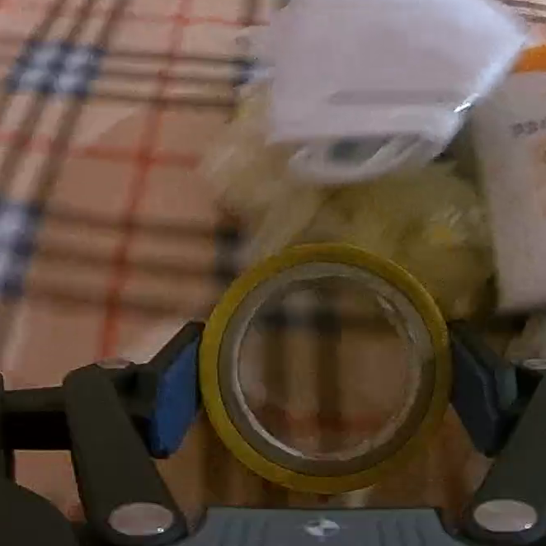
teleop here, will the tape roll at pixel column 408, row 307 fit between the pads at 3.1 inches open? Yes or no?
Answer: Yes
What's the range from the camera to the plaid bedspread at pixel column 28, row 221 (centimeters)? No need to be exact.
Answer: Looks like 19 centimeters.
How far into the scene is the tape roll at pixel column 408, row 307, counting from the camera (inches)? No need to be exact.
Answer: The depth is 5 inches.
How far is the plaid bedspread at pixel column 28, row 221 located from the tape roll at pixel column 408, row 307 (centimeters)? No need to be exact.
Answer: About 13 centimeters apart.
